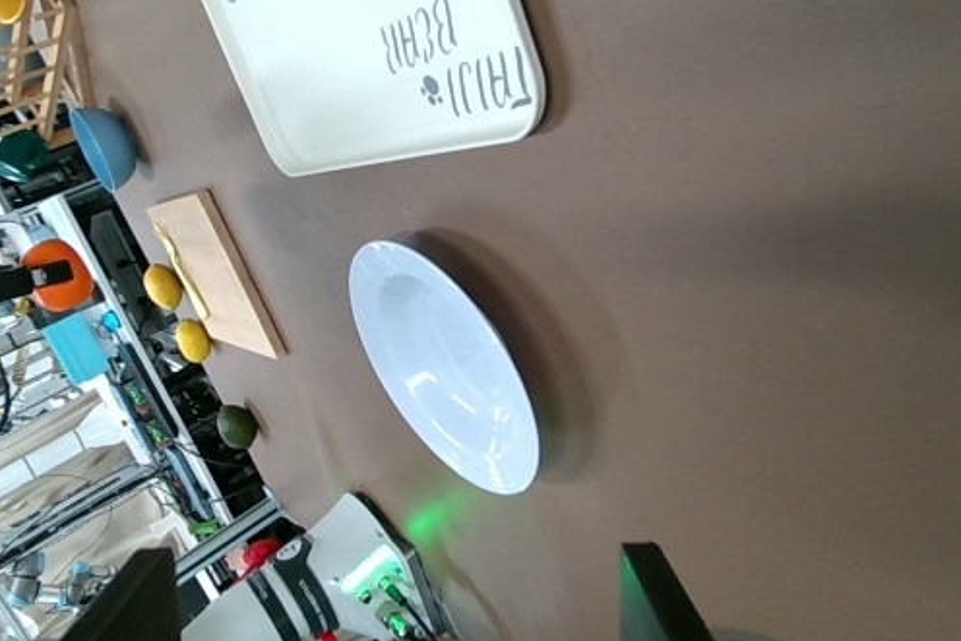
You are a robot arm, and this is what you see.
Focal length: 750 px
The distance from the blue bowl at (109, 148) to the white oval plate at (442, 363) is 29.2 inches.
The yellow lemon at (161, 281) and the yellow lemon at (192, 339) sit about 4.7 inches from each other.
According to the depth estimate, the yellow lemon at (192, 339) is 52.1 inches from the camera.
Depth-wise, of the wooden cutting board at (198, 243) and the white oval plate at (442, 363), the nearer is the white oval plate.
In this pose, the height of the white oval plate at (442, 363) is 1.3 inches.
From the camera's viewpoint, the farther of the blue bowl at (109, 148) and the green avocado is the green avocado.
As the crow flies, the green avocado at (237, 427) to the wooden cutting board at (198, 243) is 18.0 inches.
